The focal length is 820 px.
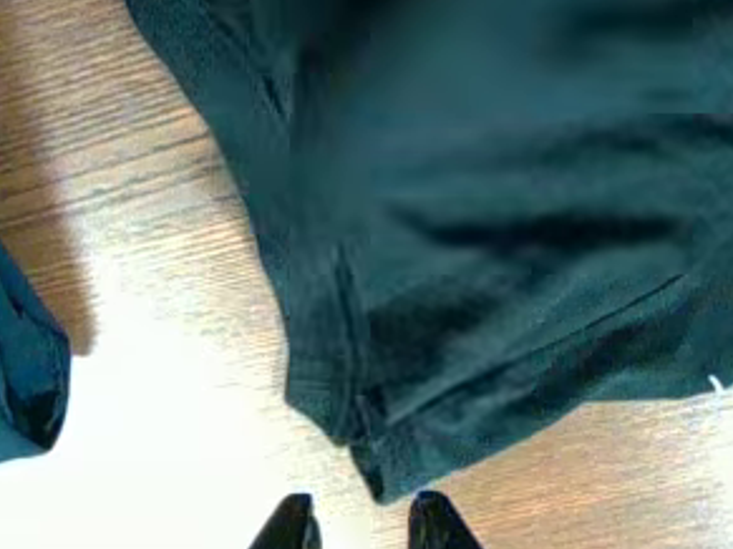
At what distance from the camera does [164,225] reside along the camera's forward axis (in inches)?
9.93

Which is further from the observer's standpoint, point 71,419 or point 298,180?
point 71,419

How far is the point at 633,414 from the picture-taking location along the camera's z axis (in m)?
0.298

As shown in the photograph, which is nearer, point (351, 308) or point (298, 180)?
point (298, 180)

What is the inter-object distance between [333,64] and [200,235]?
0.241 ft

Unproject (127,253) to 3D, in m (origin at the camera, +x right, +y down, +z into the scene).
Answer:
(-0.075, -0.007, 0.258)

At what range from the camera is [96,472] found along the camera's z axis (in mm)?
314

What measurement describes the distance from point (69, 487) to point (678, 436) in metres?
0.232

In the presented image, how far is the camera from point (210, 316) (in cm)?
27.2

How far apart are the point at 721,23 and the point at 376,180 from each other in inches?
3.93

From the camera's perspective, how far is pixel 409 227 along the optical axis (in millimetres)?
244

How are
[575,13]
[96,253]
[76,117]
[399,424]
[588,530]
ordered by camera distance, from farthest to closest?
[588,530] > [399,424] > [96,253] > [76,117] > [575,13]

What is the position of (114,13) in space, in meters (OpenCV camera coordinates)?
(-0.067, -0.069, 0.215)

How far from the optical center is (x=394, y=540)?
1.106ft

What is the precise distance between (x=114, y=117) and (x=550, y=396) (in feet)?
0.539

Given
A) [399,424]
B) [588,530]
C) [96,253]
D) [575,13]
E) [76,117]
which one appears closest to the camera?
[575,13]

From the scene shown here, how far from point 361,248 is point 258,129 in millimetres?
47

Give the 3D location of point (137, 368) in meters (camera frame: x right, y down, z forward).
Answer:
(-0.079, 0.032, 0.285)

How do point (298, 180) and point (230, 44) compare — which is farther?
point (298, 180)

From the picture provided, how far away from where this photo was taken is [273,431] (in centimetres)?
30.2

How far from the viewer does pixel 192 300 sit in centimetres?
26.9

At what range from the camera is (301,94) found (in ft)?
0.721

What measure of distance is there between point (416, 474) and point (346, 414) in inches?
1.47
